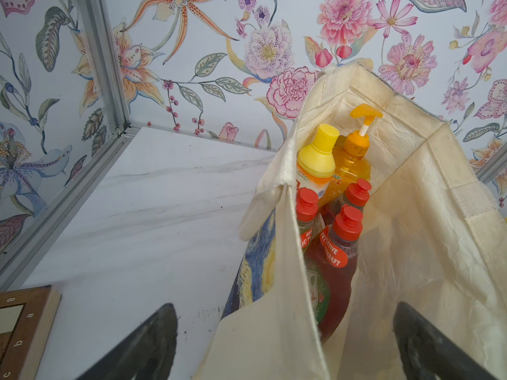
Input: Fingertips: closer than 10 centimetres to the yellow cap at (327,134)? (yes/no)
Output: no
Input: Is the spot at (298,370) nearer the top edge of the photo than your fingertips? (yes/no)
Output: no
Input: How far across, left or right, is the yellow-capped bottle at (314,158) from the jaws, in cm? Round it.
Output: 4 centimetres right
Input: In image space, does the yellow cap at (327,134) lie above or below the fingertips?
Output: above
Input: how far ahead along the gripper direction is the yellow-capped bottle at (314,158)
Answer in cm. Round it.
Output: ~21 centimetres
